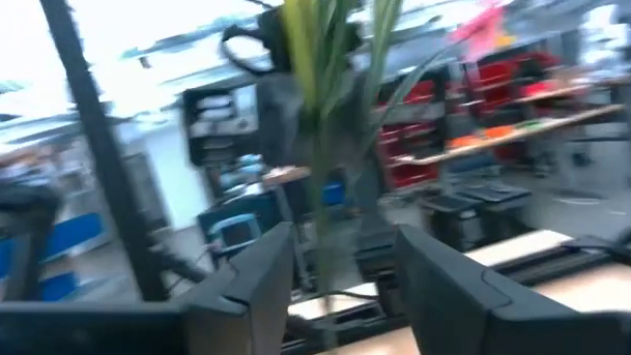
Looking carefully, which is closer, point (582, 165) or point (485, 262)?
point (485, 262)

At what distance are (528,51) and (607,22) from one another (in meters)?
1.468

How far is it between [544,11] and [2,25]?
582.5 cm

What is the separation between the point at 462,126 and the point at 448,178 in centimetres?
92.8

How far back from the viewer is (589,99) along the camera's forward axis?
3.030 metres

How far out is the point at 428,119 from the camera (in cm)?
23.0

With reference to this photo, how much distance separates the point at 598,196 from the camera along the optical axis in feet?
9.685

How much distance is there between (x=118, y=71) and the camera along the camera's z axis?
376.7 centimetres

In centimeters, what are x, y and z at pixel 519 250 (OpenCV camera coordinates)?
(39.4, 14.2, 64.3)

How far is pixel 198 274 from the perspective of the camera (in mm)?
510

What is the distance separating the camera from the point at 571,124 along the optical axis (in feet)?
9.464

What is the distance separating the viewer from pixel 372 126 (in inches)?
8.36

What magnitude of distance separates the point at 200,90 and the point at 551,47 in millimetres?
5149

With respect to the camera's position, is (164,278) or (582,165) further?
(582,165)

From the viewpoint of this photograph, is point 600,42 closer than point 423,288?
No

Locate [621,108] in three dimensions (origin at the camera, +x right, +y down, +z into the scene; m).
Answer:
(2.612, -0.594, 2.844)

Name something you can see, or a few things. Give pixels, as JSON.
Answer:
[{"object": "green leafy stem", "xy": [327, 144]}]

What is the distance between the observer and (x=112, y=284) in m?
3.884
